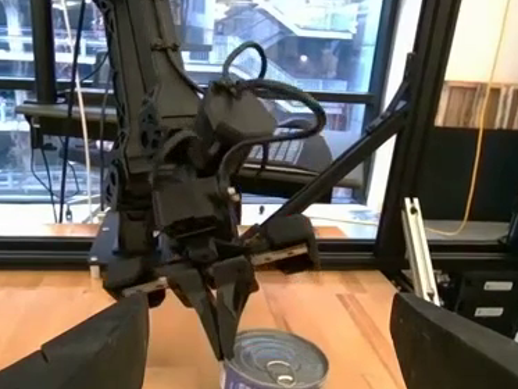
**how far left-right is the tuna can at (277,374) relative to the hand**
Right: 32 mm.

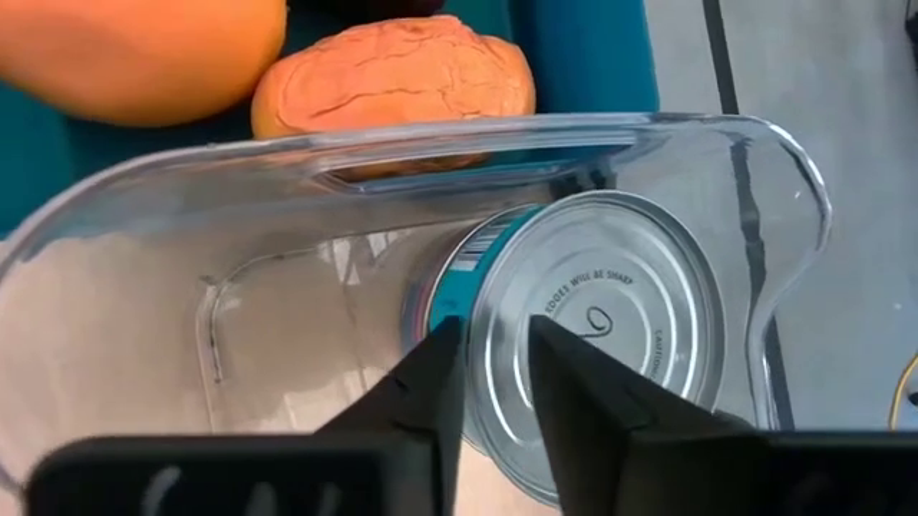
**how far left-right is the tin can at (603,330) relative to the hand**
Right: 27 mm.

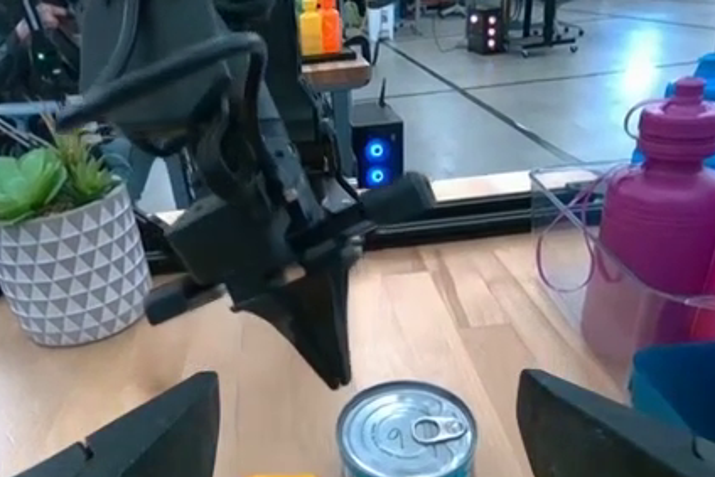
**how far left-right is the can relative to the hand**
Right: 41 mm.

